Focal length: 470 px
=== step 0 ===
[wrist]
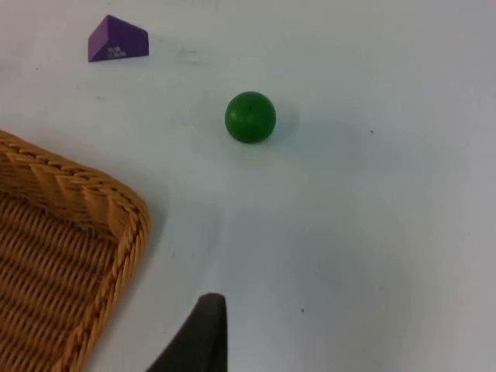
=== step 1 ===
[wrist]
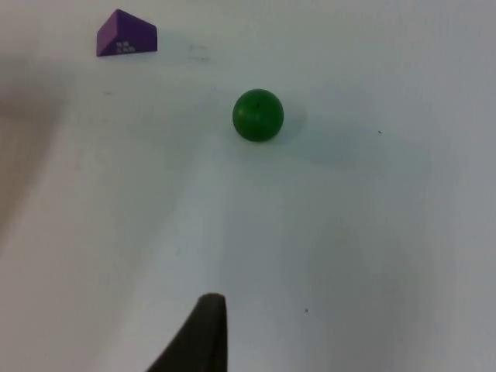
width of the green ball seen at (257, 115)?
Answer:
Just about 43mm.
